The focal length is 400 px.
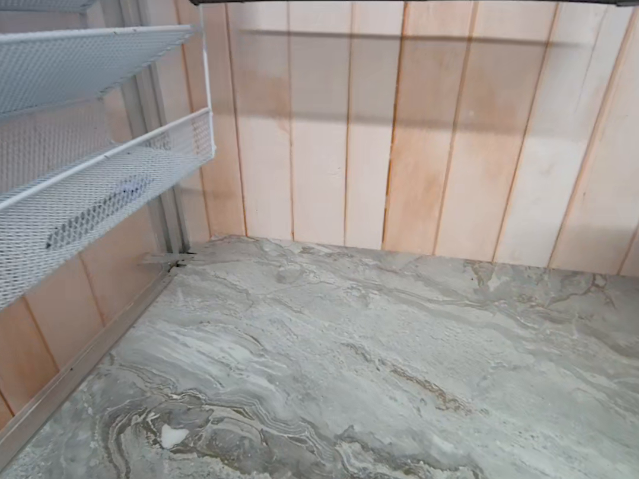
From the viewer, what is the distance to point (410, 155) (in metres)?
0.472

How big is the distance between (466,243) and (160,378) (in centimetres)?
37.4

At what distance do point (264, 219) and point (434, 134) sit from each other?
0.234 meters

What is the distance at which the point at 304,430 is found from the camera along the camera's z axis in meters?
0.288

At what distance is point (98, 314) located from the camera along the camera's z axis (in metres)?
0.453

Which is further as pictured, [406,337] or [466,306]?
[466,306]

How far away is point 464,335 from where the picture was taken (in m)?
0.378

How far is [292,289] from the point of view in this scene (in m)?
0.446

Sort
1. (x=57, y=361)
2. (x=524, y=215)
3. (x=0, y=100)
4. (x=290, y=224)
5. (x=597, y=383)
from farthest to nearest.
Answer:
(x=290, y=224) > (x=524, y=215) > (x=57, y=361) > (x=597, y=383) > (x=0, y=100)

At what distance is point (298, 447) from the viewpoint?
276 millimetres

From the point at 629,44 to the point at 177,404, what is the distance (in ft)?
1.668

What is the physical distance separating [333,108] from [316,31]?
2.86 inches

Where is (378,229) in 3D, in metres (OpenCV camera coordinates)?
(0.074, -0.010, 0.514)

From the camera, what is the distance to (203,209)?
0.556m

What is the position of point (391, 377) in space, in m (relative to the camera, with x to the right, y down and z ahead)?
(0.062, 0.112, 0.332)

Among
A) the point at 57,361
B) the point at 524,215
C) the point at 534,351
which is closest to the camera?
the point at 534,351

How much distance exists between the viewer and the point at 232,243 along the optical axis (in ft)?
1.760

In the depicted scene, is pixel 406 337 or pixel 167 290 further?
pixel 167 290

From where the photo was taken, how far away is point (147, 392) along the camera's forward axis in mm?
322

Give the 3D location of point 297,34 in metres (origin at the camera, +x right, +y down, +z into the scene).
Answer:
(-0.024, -0.201, 0.449)

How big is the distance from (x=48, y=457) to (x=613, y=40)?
58.2 centimetres

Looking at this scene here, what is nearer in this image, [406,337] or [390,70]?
[406,337]

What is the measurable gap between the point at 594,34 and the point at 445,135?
152mm
